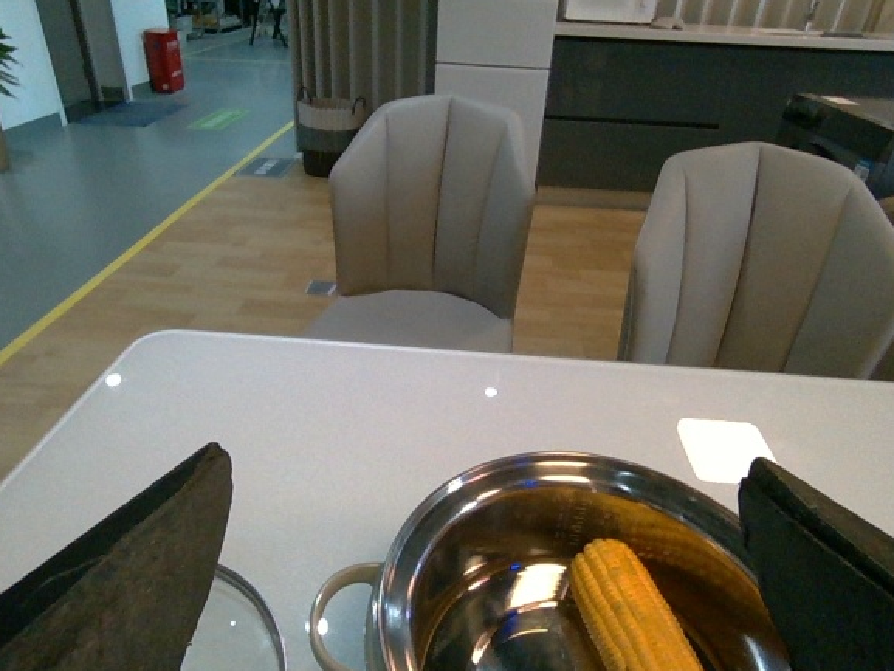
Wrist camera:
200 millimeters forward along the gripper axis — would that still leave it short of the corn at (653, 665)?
No.

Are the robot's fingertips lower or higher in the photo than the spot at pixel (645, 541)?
Higher.

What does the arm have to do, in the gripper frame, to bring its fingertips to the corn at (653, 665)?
Right 11.7 centimeters, down 25.8 centimeters and forward 12.8 centimeters.

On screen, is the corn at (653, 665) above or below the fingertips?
Below.

